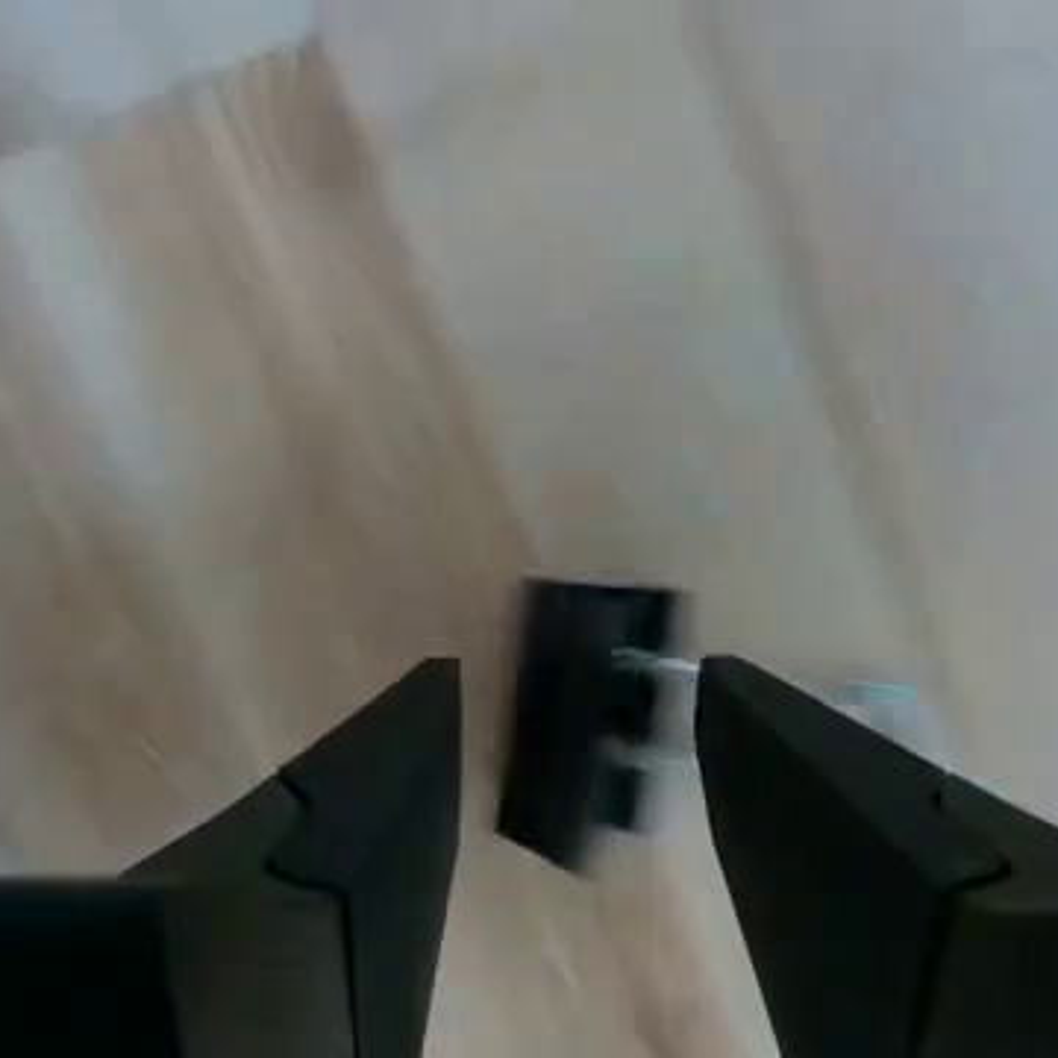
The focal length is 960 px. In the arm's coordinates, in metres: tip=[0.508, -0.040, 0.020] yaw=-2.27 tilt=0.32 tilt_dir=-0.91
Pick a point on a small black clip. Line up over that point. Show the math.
Small black clip: at (589, 753)
Where the gripper would land: (575, 687)
Offset right in the picture ≈ 0.001 m
Offset up in the picture ≈ -0.008 m
Picture right, in the arm's axes = (cos(yaw), sin(yaw)) = (cos(-2.27), sin(-2.27)) = (-0.644, -0.765)
Picture up, in the arm's axes = (-sin(yaw), cos(yaw)) = (0.765, -0.644)
Move = offset right × picture right + offset up × picture up = 0.001 × (-0.644, -0.765) + (-0.008) × (0.765, -0.644) = (-0.007, 0.004) m
Goal = tip + move = (0.508, -0.040) + (-0.007, 0.004) = (0.501, -0.036) m
Distance to move = √((-0.007)² + 0.004²) = 0.008 m
Lined up to begin with (within 0.02 m)? 0.008 < 0.02, so yes
